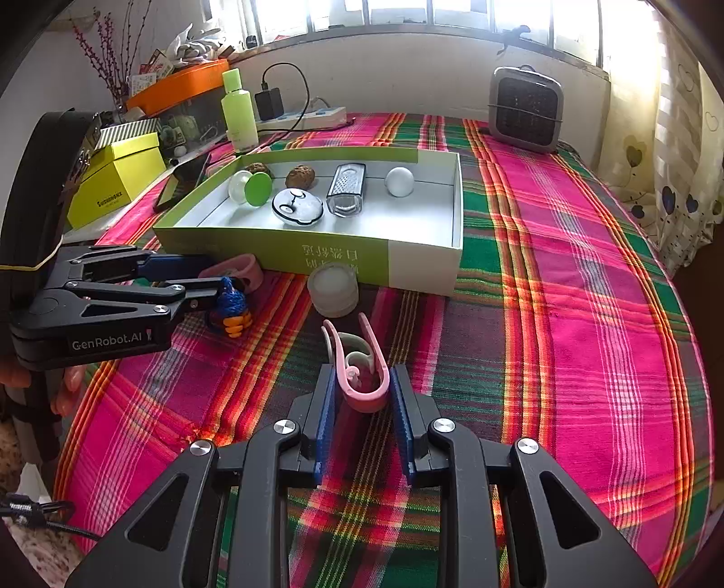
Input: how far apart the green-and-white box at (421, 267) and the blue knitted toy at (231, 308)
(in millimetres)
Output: 107 mm
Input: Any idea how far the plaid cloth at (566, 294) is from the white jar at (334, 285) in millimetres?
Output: 151 mm
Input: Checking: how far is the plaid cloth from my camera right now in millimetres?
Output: 148 mm
